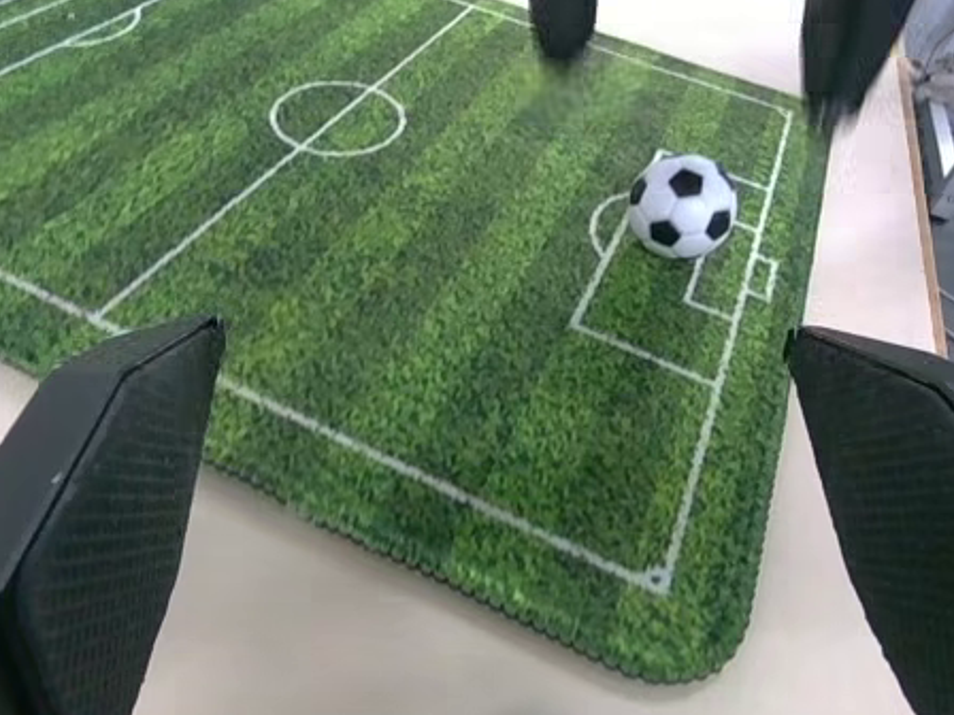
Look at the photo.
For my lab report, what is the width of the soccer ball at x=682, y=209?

About 0.022 meters.

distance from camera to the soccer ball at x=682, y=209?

About 0.173 meters.

